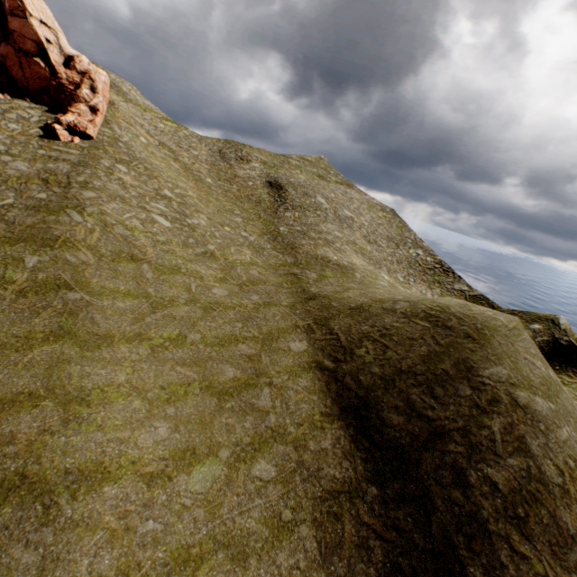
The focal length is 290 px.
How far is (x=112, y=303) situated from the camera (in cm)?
1573

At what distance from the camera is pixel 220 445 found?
12578 mm

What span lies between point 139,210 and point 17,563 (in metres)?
20.2

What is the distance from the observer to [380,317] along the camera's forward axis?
61.5 feet

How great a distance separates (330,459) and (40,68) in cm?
3710

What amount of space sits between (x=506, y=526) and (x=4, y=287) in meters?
24.2

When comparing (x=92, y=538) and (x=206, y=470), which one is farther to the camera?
(x=206, y=470)

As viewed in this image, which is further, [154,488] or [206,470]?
[206,470]

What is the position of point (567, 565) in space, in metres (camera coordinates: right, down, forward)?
(10.37, 10.31, 10.73)

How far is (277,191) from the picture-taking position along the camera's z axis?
40.2 m

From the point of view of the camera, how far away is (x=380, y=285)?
2655cm

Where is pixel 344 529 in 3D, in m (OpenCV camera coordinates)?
(2.18, 9.35, 11.18)

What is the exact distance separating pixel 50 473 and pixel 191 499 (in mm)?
4859

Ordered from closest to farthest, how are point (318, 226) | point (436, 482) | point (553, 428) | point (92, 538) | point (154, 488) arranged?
1. point (92, 538)
2. point (154, 488)
3. point (436, 482)
4. point (553, 428)
5. point (318, 226)

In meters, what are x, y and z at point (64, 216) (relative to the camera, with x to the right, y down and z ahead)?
(-14.03, -4.49, 18.06)

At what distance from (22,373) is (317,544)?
44.6ft

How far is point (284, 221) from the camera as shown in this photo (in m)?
33.8

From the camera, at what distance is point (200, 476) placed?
11.5 meters

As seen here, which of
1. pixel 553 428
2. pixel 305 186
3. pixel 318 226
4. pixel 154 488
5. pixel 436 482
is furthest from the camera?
pixel 305 186

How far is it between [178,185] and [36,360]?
21.0m

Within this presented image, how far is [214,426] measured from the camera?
42.9 feet

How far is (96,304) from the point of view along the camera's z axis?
1530 centimetres

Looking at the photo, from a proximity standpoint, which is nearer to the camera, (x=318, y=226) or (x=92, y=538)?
(x=92, y=538)
